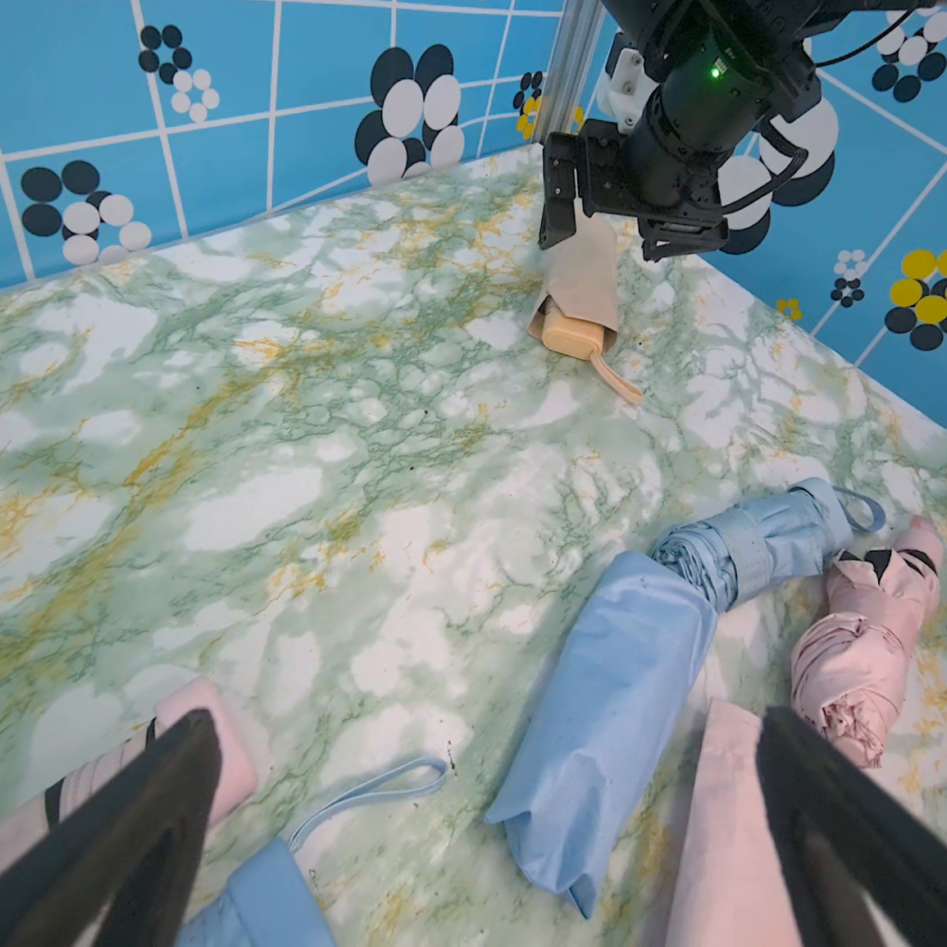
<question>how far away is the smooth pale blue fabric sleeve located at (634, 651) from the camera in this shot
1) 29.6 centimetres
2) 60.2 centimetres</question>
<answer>1</answer>
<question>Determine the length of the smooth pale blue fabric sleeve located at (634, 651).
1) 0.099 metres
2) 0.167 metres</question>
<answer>2</answer>
